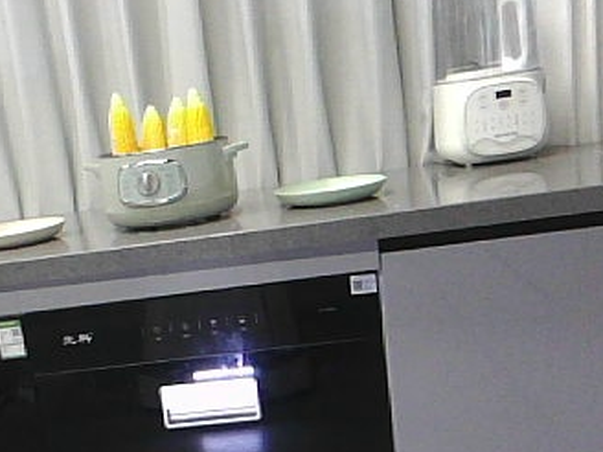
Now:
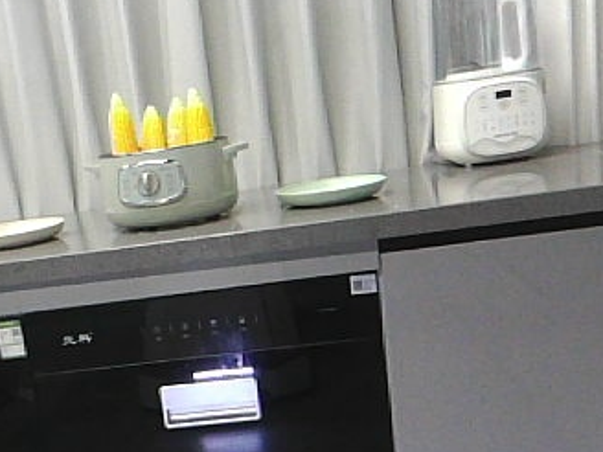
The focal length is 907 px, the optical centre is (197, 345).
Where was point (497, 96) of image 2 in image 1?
[497, 96]
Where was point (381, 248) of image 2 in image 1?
[381, 248]
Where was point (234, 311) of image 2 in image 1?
[234, 311]
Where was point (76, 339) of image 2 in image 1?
[76, 339]
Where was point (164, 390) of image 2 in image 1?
[164, 390]
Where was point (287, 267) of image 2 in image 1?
[287, 267]
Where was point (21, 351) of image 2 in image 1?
[21, 351]
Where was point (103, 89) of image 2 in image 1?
[103, 89]
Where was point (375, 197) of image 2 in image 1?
[375, 197]
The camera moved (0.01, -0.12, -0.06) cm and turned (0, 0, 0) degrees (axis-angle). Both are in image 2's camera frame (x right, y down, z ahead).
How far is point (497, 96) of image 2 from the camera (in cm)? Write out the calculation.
Same point in image 1: (497, 96)
Lens distortion: small
With the camera's turn undone = (497, 96) rotated by (0, 0, 0) degrees = (497, 96)
Parallax in x = 497 − 497 = 0 px, too small to triangulate
Depth by eye ≈ 174.1 cm
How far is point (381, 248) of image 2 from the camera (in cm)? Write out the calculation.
Same point in image 1: (381, 248)
Lens distortion: small
With the camera's turn undone = (381, 248) rotated by (0, 0, 0) degrees = (381, 248)
Parallax in x = 381 − 381 = 0 px, too small to triangulate
Depth by eye ≈ 142.8 cm
